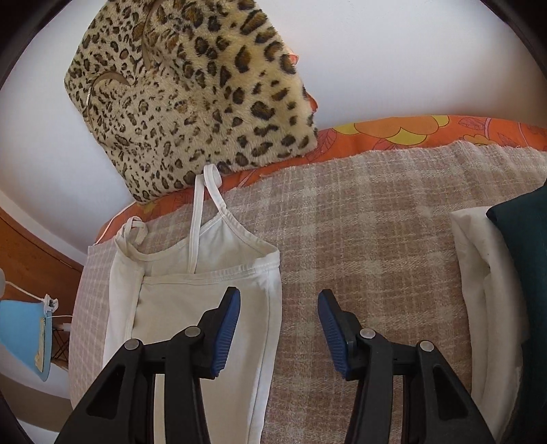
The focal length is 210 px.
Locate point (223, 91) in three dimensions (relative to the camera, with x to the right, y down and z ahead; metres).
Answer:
(-0.056, -0.157, 0.181)

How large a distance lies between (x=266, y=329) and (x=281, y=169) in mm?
163

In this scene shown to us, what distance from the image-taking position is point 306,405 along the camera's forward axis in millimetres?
104

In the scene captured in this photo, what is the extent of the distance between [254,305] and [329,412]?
98 millimetres

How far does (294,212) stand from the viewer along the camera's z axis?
183 millimetres

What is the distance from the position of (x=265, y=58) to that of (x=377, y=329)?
0.242 metres

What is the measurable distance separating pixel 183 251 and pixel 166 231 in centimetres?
6.5

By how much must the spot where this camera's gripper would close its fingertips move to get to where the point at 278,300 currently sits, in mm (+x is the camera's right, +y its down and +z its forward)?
(1, 9, 20)

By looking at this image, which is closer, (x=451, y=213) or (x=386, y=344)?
(x=386, y=344)

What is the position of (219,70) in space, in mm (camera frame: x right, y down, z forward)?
(-58, -173, 162)

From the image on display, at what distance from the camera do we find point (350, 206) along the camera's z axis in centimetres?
16.1

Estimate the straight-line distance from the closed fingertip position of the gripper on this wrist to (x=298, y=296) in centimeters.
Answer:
2.4

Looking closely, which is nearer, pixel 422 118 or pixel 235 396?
pixel 235 396

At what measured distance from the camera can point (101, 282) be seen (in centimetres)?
31.7

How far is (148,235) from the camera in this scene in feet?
0.935

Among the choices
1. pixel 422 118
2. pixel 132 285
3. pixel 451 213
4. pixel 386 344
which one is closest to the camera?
pixel 386 344

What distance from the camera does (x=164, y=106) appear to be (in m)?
0.207

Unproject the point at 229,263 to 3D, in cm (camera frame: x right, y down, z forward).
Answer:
(-4.2, 2.3, 18.7)

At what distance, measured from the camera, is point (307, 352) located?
12.4 centimetres

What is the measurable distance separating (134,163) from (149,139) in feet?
0.231

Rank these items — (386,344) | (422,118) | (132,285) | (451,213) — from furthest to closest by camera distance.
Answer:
1. (132,285)
2. (422,118)
3. (451,213)
4. (386,344)

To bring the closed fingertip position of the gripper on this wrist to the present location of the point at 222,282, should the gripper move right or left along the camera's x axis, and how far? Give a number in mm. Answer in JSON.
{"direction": "left", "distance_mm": 48}

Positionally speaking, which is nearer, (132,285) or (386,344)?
(386,344)

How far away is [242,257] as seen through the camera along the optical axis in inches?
7.20

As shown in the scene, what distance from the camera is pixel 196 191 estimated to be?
215mm

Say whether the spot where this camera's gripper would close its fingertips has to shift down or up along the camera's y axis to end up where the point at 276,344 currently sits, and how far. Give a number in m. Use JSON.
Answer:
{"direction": "down", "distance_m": 0.038}

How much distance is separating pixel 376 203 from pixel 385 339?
0.113 meters
